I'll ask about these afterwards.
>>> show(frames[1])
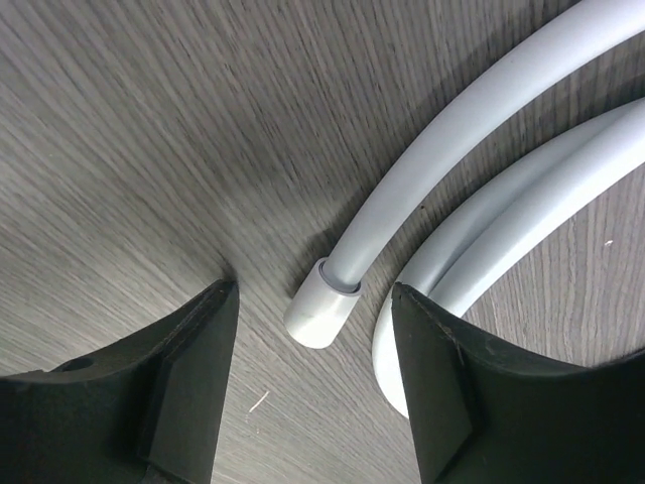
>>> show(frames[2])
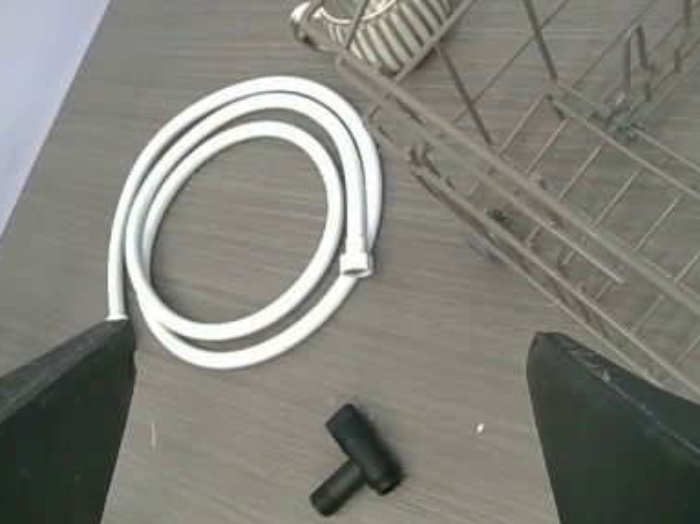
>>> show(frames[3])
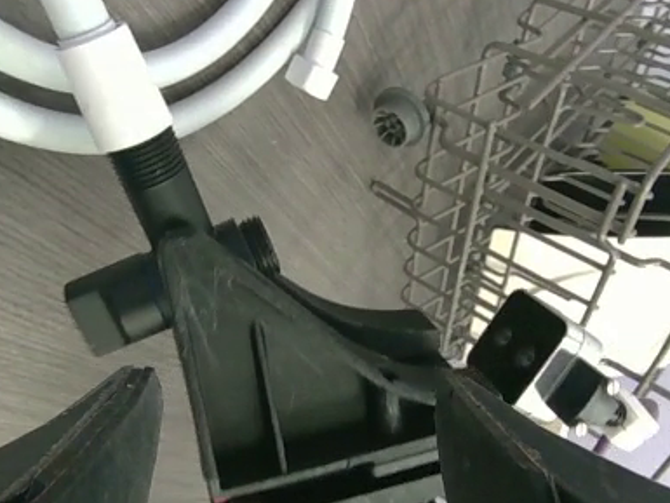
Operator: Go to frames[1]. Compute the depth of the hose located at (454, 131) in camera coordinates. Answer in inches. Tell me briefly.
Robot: 4.3 in, roughly.
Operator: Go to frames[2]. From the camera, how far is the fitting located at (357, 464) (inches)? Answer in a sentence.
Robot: I'd estimate 19.0 in.
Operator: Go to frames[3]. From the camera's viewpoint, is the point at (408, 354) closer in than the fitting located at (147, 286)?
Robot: no
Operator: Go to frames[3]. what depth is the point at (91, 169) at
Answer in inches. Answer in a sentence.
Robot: I'd say 10.7 in.
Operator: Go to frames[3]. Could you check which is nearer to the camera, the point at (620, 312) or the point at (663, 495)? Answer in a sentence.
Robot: The point at (663, 495) sits closer.
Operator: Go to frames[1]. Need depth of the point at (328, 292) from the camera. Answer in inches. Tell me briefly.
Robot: Somewhere near 5.3 in.
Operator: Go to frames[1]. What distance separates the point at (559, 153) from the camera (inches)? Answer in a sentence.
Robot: The point at (559, 153) sits about 4.7 in away.
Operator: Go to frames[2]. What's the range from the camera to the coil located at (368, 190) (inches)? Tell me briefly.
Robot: About 22.2 in.
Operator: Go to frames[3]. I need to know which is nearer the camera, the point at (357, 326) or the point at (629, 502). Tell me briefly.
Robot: The point at (629, 502), by the look of it.
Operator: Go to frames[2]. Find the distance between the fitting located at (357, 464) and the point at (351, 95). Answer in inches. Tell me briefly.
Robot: approx 12.4 in
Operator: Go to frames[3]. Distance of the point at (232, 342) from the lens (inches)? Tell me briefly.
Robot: Somewhere near 8.1 in.
